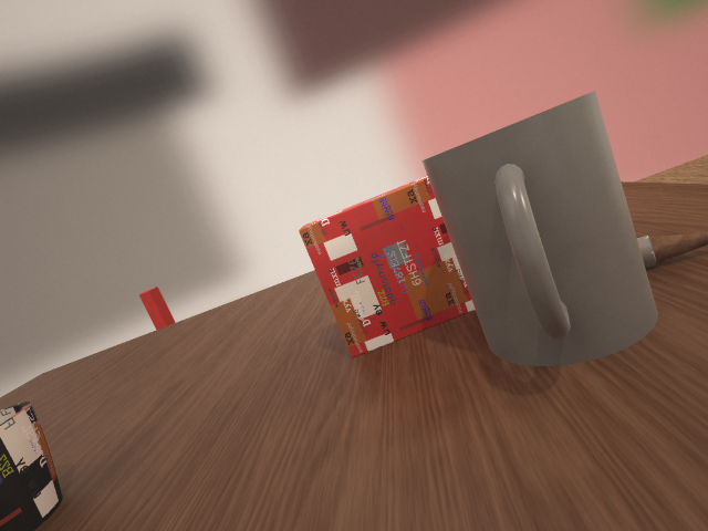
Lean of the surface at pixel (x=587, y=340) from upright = 0°
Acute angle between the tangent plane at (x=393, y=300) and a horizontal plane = 90°
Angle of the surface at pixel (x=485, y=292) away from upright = 0°
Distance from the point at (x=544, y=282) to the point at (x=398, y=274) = 142 mm
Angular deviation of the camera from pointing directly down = 80°
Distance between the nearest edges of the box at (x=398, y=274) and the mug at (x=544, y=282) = 26 mm
